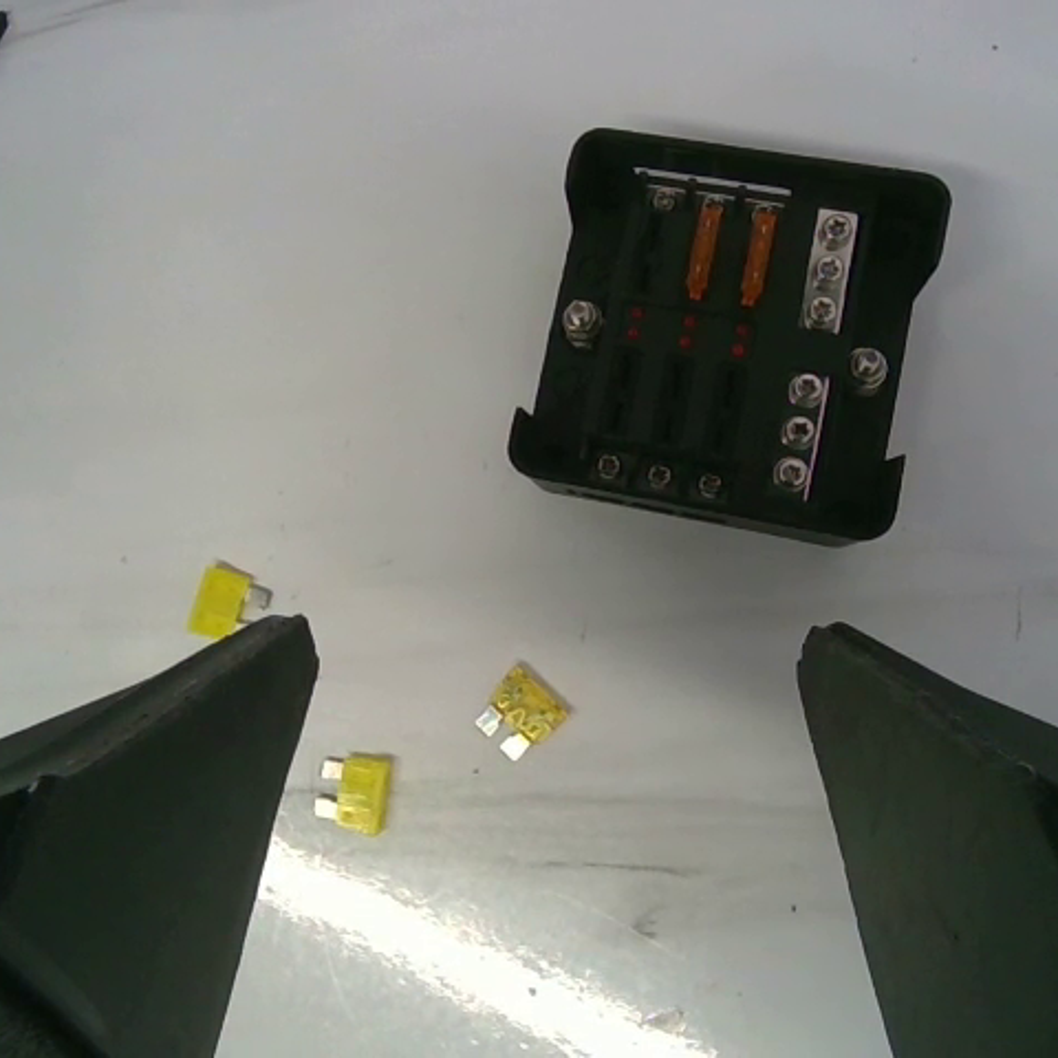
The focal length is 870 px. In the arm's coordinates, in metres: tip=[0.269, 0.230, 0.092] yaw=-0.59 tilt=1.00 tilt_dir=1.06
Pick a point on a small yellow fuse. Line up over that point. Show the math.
Small yellow fuse: pixel (362, 776)
Going straight down, the gripper lands at: (590, 639)
Error right in the picture ≈ -0.060 m
Error up in the picture ≈ -0.036 m
Picture right, in the arm's axes = (cos(yaw), sin(yaw)) = (cos(-0.59), sin(-0.59)) = (0.831, -0.556)
Picture up, in the arm's axes = (-sin(yaw), cos(yaw)) = (0.556, 0.831)
Move = error right × picture right + error up × picture up = -0.060 × (0.831, -0.556) + (-0.036) × (0.556, 0.831) = (-0.070, 0.003) m
New position = tip + move = (0.269, 0.230) + (-0.070, 0.003) = (0.199, 0.233) m
Length of the move = √((-0.070)² + 0.003²) = 0.070 m
Lined up to begin with (within 0.02 m)? 0.070 ≥ 0.02, so no
